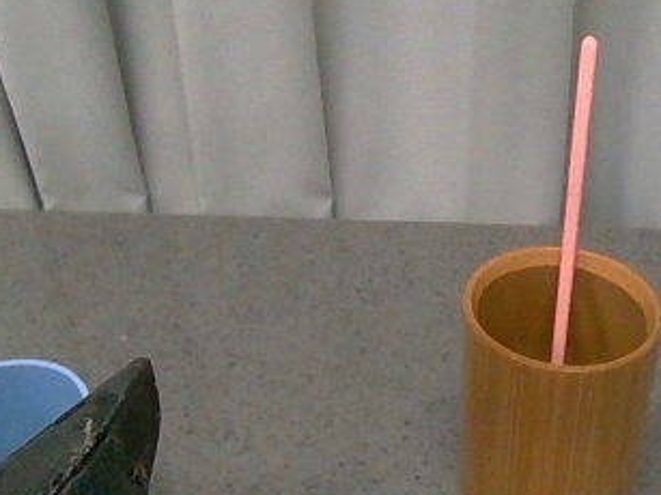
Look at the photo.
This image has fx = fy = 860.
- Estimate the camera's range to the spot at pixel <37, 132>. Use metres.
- Depth: 0.631 m.
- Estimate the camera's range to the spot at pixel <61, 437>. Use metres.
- Depth: 0.088 m.
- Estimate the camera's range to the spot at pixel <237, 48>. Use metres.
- Depth: 0.569 m.
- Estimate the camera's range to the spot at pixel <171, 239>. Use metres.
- Depth: 0.634 m.
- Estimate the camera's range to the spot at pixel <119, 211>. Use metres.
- Depth: 0.669 m.
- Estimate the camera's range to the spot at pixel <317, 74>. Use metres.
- Depth: 0.595 m.
